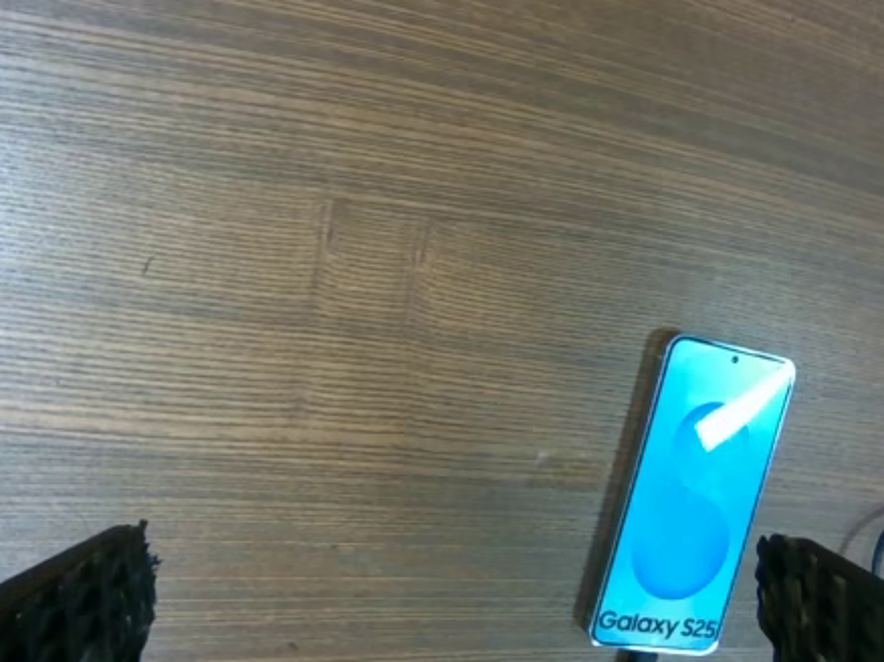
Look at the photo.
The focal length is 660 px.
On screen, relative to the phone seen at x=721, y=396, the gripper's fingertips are lower.
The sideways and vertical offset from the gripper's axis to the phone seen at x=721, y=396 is 0.114 m right and 0.083 m down.
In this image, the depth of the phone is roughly 0.295 m.
